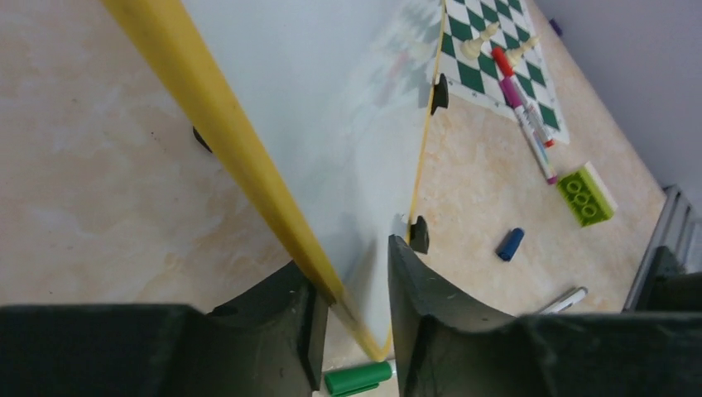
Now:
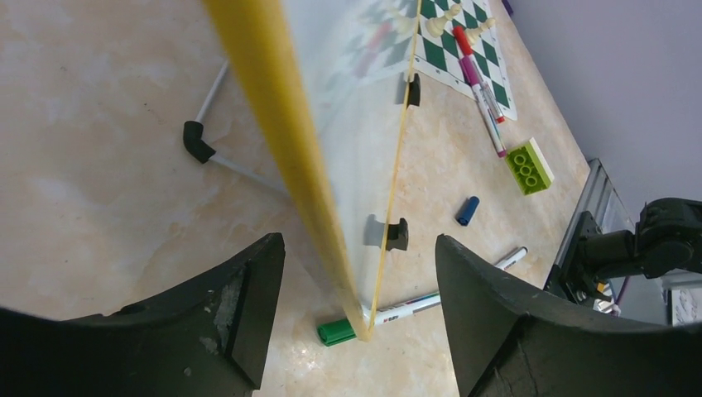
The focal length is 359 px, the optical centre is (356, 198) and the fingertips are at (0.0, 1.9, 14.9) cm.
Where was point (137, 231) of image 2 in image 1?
[130, 263]
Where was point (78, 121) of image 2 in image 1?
[82, 151]
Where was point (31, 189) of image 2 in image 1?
[27, 218]
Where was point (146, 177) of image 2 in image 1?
[146, 206]
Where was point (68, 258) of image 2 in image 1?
[53, 289]
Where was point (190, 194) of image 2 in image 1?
[191, 224]
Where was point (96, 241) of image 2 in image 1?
[85, 272]
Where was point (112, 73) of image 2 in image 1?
[121, 103]
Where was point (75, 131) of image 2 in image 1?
[78, 161]
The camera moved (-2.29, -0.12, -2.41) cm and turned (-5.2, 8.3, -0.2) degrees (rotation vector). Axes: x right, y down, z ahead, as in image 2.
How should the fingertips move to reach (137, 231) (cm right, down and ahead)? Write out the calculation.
In image 1: (130, 263)
Lens distortion: small
Without the rotation = (130, 263) rotated by (5.2, -8.3, 0.2) degrees = (53, 234)
Shift in x = 53 − 137 = -84 px
Pixels from centre = 53 − 356 = -303 px
Depth = (focal length × move right − pixels from centre × move ahead) / shift = (359 × (-2.29) − (-303) × (-2.41)) / (-84) = (-822.11 − 730.23) / (-84) = -1552.34 / (-84) = 18.5 cm
Right of the camera = (x − centre x) × depth / focal length = (137 − 356) × 18.5 / 359 = -11.3 cm
Down from the camera = (y − centre y) × depth / focal length = (231 − 198) × 18.5 / 359 = 1.7 cm
From the fingertips = (right, down, depth) − fingertips = (-11.3, 1.7, 18.5) − (0.0, 1.9, 14.9) = (-11.3, -0.2, 3.6) cm
Between the fingers? no
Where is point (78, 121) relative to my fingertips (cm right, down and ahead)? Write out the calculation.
In image 1: (82, 151)
Lens distortion: small
Without the rotation = (82, 151) rotated by (5.2, -8.3, 0.2) degrees = (-17, 107)
Shift in x = -17 − 78 = -95 px
Pixels from centre = -17 − 356 = -373 px
Depth = (focal length × move right − pixels from centre × move ahead) / shift = (359 × (-2.29) − (-373) × (-2.41)) / (-95) = (-822.11 − 898.93) / (-95) = -1721.04 / (-95) = 18.1 cm
Right of the camera ≈ -14.3 cm
Down from the camera ≈ -3.9 cm
From the fingertips = (right, down, depth) − fingertips = (-14.3, -3.9, 18.1) − (0.0, 1.9, 14.9) = (-14.3, -5.8, 3.2) cm
Between the fingers? no
